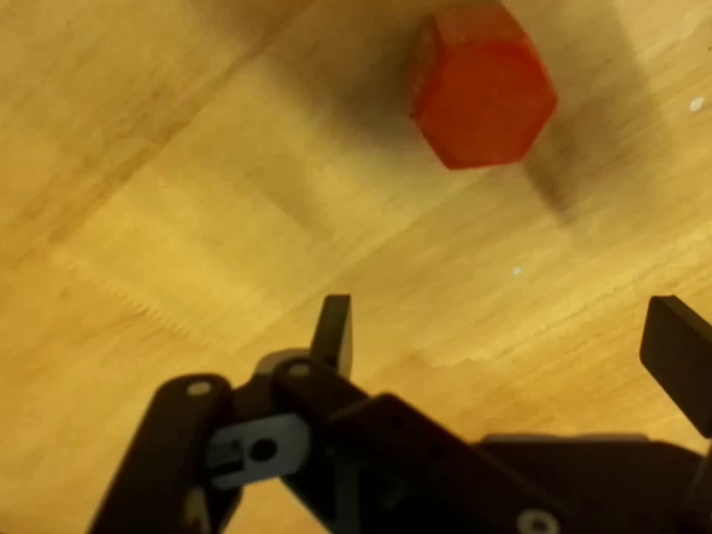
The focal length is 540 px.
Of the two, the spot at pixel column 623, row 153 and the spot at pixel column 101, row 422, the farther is the spot at pixel column 101, row 422.
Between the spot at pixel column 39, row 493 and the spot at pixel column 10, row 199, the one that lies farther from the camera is the spot at pixel column 39, row 493.
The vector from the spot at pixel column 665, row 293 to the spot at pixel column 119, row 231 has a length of 21.5 cm.
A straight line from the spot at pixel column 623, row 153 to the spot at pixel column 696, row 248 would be 6.1 cm long.
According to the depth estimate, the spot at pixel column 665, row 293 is 22.1 cm from the camera.
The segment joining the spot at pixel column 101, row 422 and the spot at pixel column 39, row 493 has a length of 7.9 cm.
